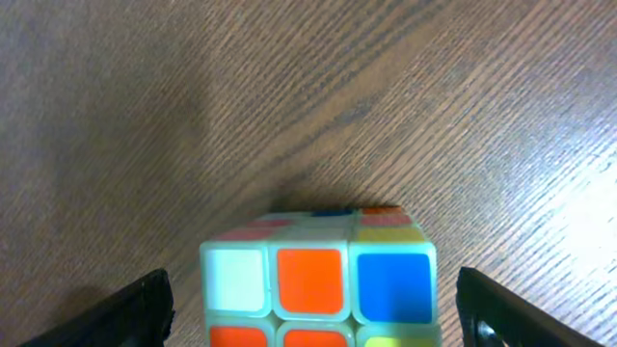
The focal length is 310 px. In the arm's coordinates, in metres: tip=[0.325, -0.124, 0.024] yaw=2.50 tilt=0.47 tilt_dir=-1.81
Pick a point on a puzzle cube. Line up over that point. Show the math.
Puzzle cube: at (392, 254)
Where the gripper would land: (305, 287)
Gap right in the picture ≈ 0.024 m
Gap up in the picture ≈ 0.017 m
Picture right, in the arm's axes = (cos(yaw), sin(yaw)) = (cos(2.50), sin(2.50)) = (-0.801, 0.598)
Picture up, in the arm's axes = (-sin(yaw), cos(yaw)) = (-0.598, -0.801)
Move = gap right · picture right + gap up · picture up = 0.024 · (-0.801, 0.598) + 0.017 · (-0.598, -0.801) = (-0.029, 0.001) m
New position = tip + move = (0.325, -0.124) + (-0.029, 0.001) = (0.296, -0.123) m
Distance to move = √((-0.029)² + 0.001²) = 0.029 m
Lined up already (within 0.02 m)? 0.029 ≥ 0.02, so no
